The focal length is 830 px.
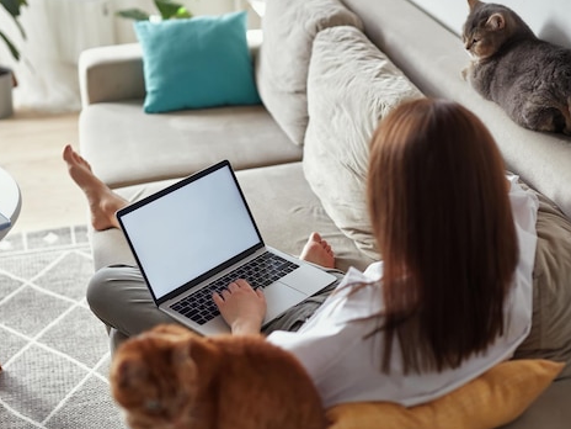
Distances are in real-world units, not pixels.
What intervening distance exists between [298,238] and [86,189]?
59cm

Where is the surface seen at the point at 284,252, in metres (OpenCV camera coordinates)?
(0.00, 0.09, 1.99)

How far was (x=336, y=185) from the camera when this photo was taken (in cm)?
206

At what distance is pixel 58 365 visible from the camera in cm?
223

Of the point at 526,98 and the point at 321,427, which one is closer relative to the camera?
the point at 321,427

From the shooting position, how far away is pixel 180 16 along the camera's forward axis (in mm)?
3600

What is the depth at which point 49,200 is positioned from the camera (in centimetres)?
311

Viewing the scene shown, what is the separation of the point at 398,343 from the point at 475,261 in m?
0.16

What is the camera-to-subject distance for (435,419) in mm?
1221

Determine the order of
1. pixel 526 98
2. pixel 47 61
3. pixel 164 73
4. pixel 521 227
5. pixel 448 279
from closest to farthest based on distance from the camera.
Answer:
pixel 448 279, pixel 521 227, pixel 526 98, pixel 164 73, pixel 47 61

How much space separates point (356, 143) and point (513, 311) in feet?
2.57

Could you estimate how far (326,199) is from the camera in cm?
213

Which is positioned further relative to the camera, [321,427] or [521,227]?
[521,227]

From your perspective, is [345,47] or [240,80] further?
[240,80]

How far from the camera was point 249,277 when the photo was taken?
1797 mm

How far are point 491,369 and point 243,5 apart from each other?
3.15 m

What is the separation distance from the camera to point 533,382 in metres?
1.26

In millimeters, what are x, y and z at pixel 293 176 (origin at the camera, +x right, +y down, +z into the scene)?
(23, -107, 2376)

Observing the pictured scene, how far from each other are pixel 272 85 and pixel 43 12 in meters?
1.77

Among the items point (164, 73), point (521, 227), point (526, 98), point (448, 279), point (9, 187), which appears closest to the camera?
point (448, 279)

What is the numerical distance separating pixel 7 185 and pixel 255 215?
0.63 meters

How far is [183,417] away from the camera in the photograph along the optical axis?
1027mm

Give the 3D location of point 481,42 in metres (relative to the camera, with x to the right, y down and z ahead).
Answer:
(0.45, -0.39, 1.90)
